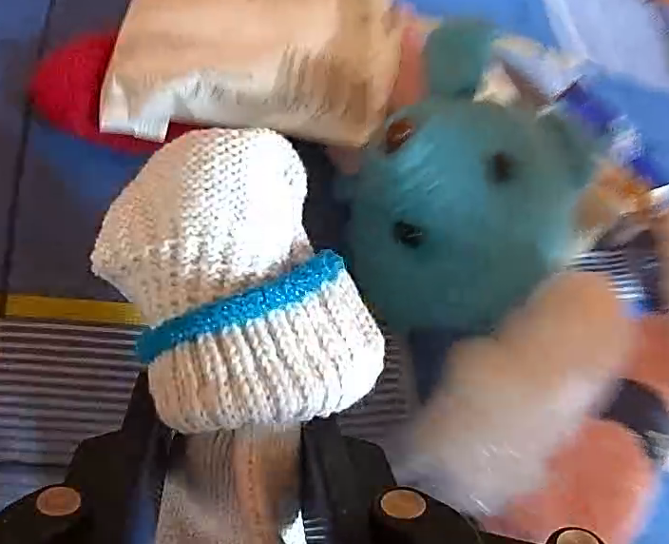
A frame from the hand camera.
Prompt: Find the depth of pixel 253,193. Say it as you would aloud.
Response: Eleven centimetres.

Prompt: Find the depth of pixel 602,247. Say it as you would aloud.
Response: Twenty-five centimetres.

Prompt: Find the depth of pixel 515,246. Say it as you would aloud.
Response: Fifteen centimetres.

